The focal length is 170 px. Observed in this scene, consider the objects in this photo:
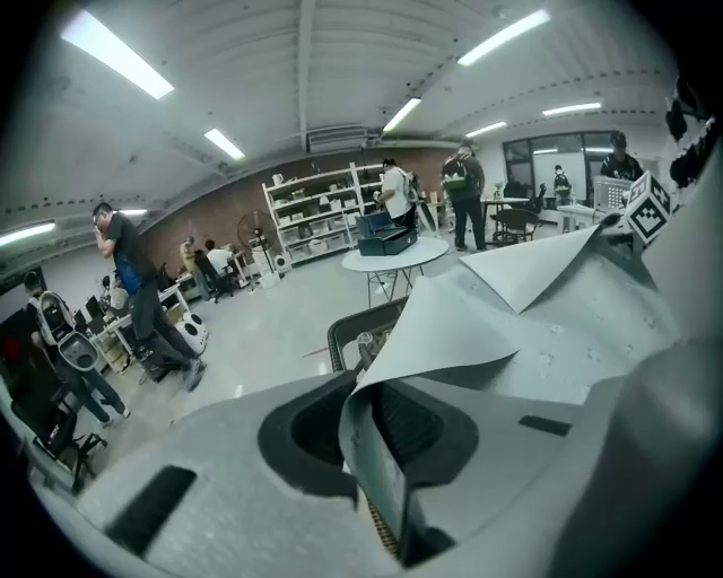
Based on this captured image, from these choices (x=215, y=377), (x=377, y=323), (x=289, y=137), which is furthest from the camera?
(x=289, y=137)

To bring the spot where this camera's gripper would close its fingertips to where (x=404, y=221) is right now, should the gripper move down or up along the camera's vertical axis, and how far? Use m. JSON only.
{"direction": "up", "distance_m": 0.919}

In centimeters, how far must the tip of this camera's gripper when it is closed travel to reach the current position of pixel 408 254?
60.9

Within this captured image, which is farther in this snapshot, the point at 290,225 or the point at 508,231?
the point at 290,225

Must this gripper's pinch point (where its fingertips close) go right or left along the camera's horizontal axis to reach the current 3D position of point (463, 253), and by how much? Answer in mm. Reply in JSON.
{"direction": "right", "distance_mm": 1589}

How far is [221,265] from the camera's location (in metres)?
2.94

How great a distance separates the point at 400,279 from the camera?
80.28 inches

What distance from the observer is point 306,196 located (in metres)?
3.46

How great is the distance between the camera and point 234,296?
307.5cm

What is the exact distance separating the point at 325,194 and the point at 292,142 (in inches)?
59.07

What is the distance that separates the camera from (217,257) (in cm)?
282.8

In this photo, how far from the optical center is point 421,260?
57.0 cm

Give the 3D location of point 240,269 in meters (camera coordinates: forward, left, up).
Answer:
(3.525, 2.880, 0.419)

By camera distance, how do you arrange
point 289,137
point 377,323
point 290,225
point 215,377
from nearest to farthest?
point 377,323 < point 215,377 < point 289,137 < point 290,225

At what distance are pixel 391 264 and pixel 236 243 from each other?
4694 mm

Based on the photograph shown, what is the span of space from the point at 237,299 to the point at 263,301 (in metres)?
0.90

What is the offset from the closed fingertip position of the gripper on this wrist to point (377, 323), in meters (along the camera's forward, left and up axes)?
(0.245, -0.026, -0.024)

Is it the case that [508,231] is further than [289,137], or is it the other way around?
[289,137]

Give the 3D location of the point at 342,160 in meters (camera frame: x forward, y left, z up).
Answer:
(3.771, 0.486, 3.240)

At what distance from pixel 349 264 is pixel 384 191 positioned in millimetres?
1790

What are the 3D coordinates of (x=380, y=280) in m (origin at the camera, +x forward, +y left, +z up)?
(2.108, -0.228, 0.080)

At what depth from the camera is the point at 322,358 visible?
1229 mm

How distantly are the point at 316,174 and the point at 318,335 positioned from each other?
393.9 centimetres

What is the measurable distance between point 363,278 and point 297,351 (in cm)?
143.9

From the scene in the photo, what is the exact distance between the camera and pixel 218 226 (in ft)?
11.39

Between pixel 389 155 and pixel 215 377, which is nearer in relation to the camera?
pixel 215 377

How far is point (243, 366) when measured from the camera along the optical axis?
122.7cm
